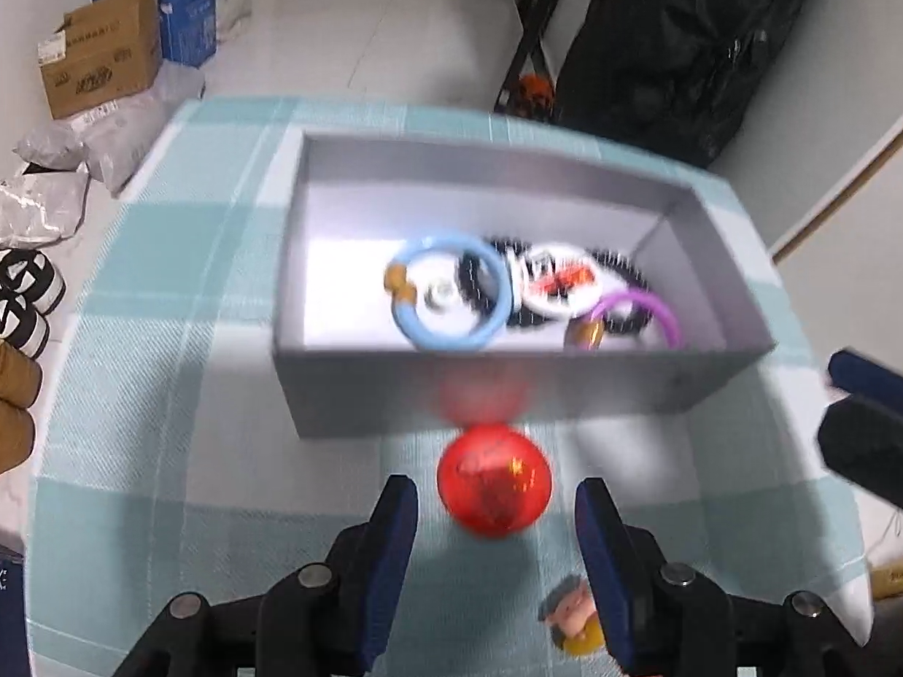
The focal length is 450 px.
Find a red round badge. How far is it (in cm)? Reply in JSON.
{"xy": [494, 493], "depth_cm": 15.9}
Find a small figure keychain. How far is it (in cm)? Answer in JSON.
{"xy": [575, 621], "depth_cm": 13.5}
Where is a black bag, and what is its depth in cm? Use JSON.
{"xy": [684, 22], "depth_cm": 30.2}
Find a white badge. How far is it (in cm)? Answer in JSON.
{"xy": [560, 285], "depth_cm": 19.9}
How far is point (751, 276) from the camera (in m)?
0.281
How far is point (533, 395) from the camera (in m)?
0.151
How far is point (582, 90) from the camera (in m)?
0.464
